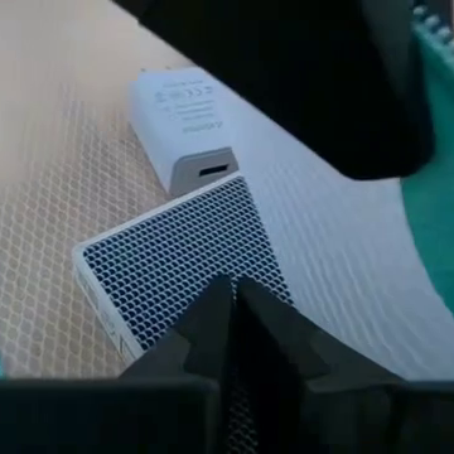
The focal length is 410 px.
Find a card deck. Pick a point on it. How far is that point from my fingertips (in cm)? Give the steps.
Where the fingertips would meet: pixel (236, 298), depth ~ 10.9 cm
Card deck: pixel (172, 273), depth ~ 10.8 cm
Ahead = object depth - fingertip depth = 10.8 - 10.9 = -0.1 cm
Right of the fingertips ~ -1.7 cm
Down from the fingertips ~ -0.7 cm
Total distance = sqrt(ahead**2 + right**2 + down**2) = sqrt((-0.1)**2 + (-1.7)**2 + (-0.7)**2) = 1.8 cm
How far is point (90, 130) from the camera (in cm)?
16.5
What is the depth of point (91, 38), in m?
0.20
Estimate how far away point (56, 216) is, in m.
0.14
